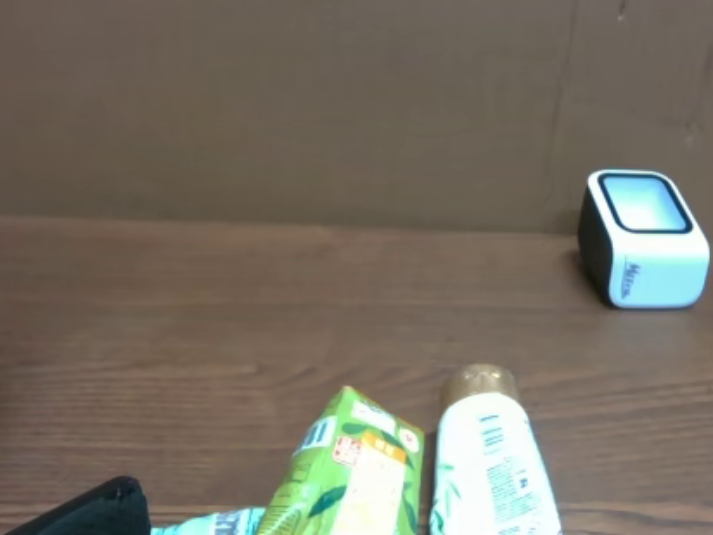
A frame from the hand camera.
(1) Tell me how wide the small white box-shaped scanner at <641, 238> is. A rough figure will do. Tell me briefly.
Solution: 110 millimetres, roughly.
